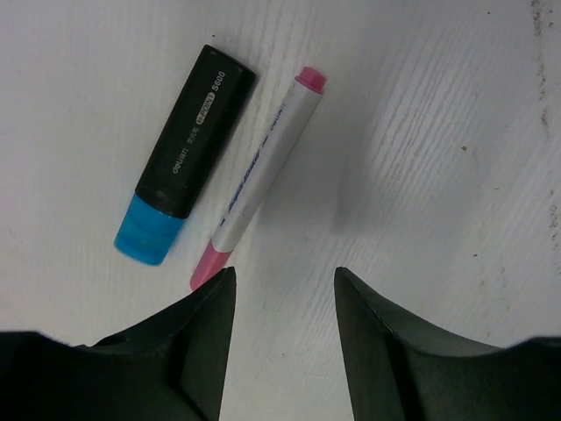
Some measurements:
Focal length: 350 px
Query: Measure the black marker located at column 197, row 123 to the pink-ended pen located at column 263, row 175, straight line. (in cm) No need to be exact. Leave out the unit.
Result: 4
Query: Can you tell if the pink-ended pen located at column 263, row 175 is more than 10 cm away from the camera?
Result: Yes.
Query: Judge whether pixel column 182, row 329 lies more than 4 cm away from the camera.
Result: Yes.
